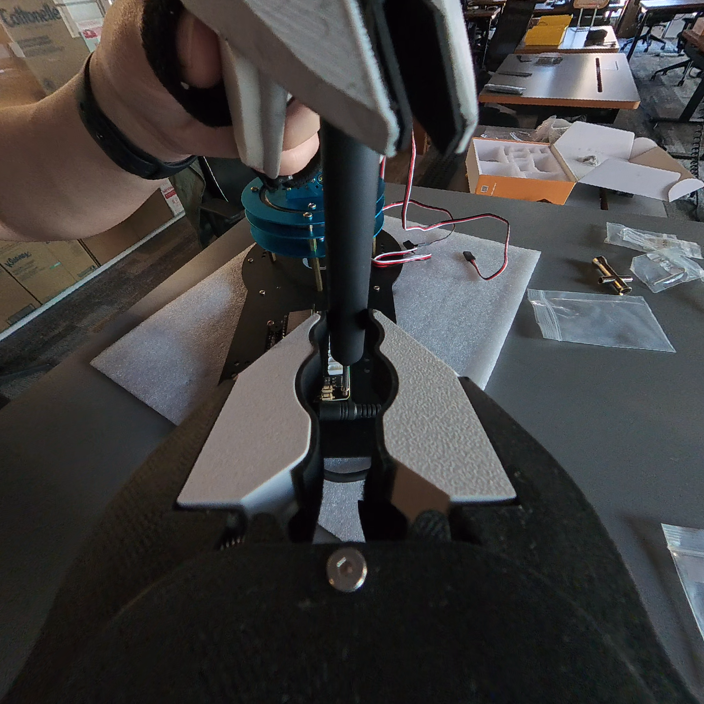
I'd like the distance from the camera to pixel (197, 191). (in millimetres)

Pixel (197, 191) sits about 1504 millimetres away.

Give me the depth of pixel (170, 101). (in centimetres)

It's about 14.0 centimetres away.

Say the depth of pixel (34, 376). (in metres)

1.648 metres or so.

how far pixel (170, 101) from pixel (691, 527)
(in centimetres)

~32.5 centimetres

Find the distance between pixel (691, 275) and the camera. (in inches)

That's 11.3 inches.

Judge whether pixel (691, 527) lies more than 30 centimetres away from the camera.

No.

